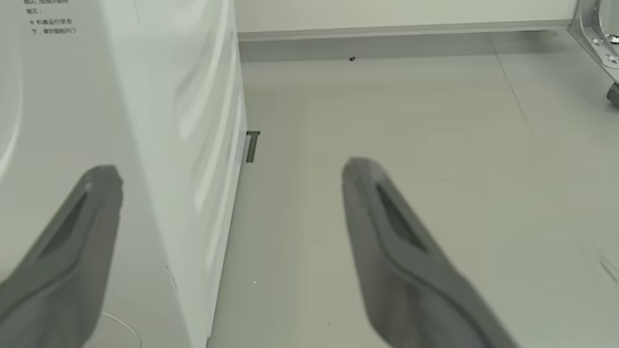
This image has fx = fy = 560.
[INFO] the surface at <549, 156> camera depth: 88.6 cm
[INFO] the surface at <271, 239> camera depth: 77.4 cm
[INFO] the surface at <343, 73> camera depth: 107.1 cm
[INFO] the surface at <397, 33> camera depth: 104.7 cm
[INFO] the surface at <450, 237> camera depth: 77.7 cm
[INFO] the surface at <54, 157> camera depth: 40.0 cm
